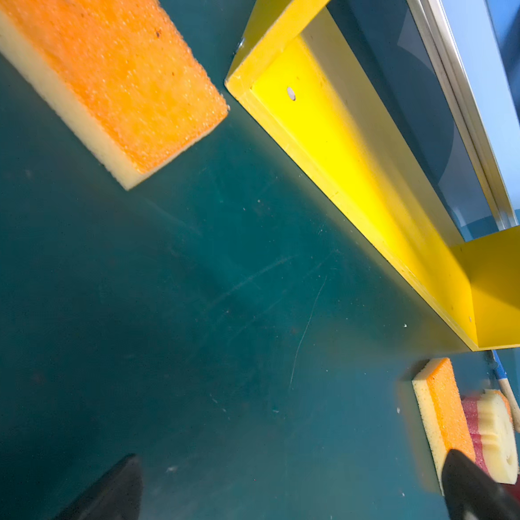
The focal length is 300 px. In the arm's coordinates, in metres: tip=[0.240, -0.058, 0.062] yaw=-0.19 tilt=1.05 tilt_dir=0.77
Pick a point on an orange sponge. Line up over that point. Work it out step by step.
Orange sponge: at (102, 56)
Where the gripper would land: (196, 451)
Gap right in the picture ≈ -0.066 m
Gap up in the picture ≈ 0.137 m
Picture right, in the arm's axes = (cos(yaw), sin(yaw)) = (cos(-0.19), sin(-0.19)) = (0.982, -0.189)
Picture up, in the arm's axes = (-sin(yaw), cos(yaw)) = (0.189, 0.982)
Move = gap right × picture right + gap up × picture up = -0.066 × (0.982, -0.189) + 0.137 × (0.189, 0.982) = (-0.039, 0.147) m
Target = tip + move = (0.240, -0.058) + (-0.039, 0.147) = (0.201, 0.089) m
Length of the move = √((-0.039)² + 0.147²) = 0.152 m
Already lined up (within 0.02 m)? 0.152 ≥ 0.02, so no
